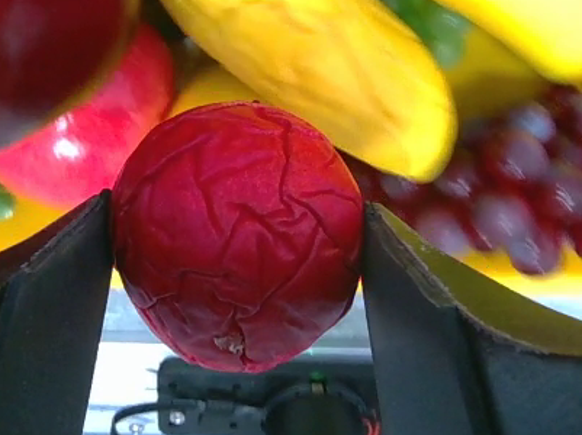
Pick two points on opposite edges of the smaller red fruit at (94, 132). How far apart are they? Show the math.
Physical size: about 7.3 cm
Edges: (17, 196), (171, 69)
Size in pixels = sqrt((171 - 17)^2 + (196 - 69)^2) = 200 px
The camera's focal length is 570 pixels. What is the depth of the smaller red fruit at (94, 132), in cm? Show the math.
Depth = focal length * physical size / size in pixels = 570 * 7.3 / 200 = 20.8 cm
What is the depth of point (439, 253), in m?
0.11
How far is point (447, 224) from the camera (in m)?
0.21
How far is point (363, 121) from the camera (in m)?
0.19
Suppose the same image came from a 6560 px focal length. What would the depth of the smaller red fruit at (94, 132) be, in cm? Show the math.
Depth = focal length * physical size / size in pixels = 6560 * 7.3 / 200 = 239.4 cm
